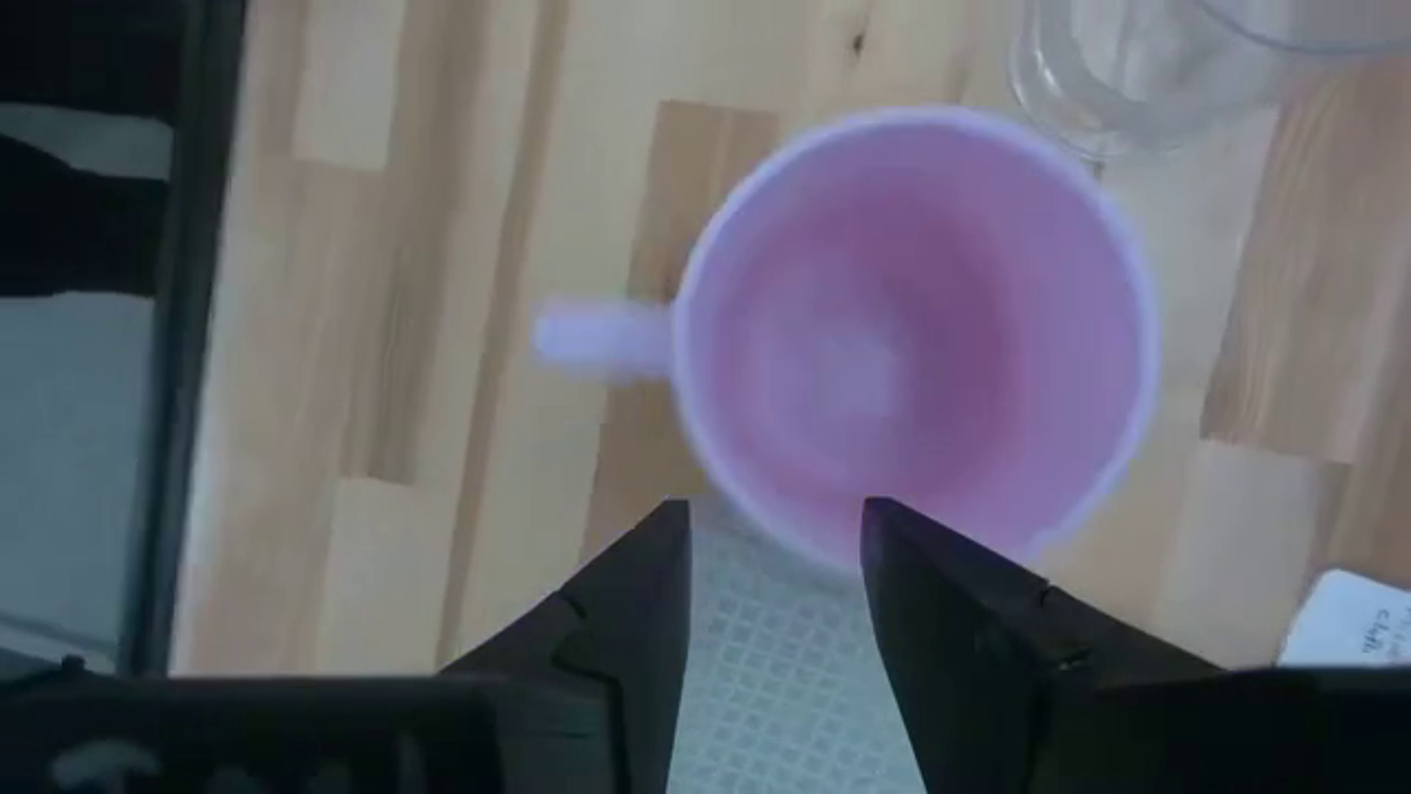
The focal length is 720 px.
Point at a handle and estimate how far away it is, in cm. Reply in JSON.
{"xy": [605, 338], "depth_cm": 22.3}
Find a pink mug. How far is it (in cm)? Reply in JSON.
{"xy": [898, 342], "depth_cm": 19.8}
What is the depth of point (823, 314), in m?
0.198
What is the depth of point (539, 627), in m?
0.066
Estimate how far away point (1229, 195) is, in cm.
20.4
